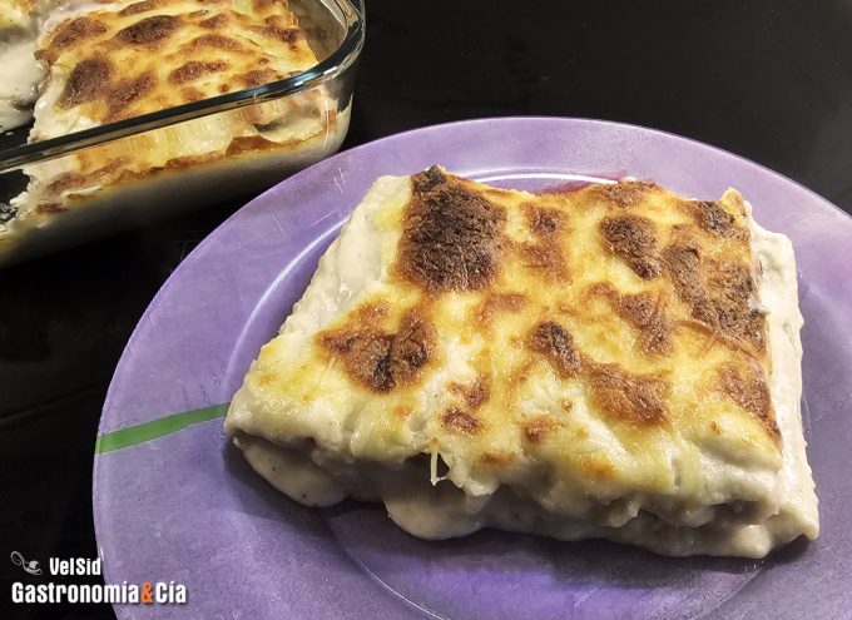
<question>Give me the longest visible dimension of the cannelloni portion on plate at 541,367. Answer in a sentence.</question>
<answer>Along its longest axis, the cannelloni portion on plate at 541,367 measures 16.0 cm.</answer>
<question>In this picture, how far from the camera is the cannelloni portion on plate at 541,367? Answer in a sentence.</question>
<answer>The z-distance from the camera to the cannelloni portion on plate at 541,367 is 35.1 cm.</answer>
